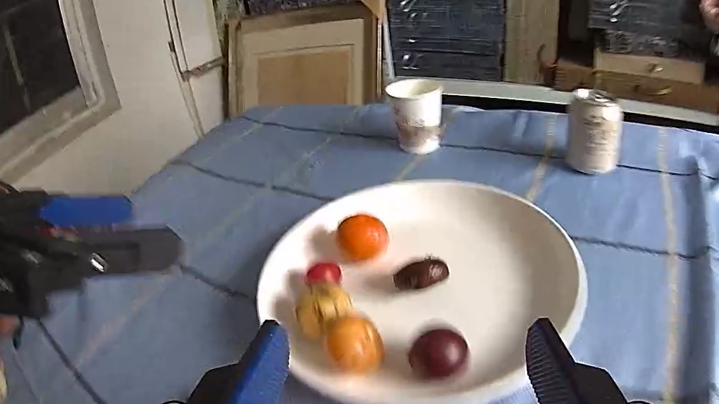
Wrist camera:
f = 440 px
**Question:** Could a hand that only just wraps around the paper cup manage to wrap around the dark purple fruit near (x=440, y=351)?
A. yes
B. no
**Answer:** A.

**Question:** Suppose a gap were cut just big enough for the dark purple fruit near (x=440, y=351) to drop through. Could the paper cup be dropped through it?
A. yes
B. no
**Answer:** B.

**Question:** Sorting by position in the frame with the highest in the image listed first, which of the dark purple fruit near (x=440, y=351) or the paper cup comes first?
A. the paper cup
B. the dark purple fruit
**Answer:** A.

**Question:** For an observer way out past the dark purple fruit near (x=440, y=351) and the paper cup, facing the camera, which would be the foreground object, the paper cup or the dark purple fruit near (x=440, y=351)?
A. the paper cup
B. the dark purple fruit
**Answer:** A.

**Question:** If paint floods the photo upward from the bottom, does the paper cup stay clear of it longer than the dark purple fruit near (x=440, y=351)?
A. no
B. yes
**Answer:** B.

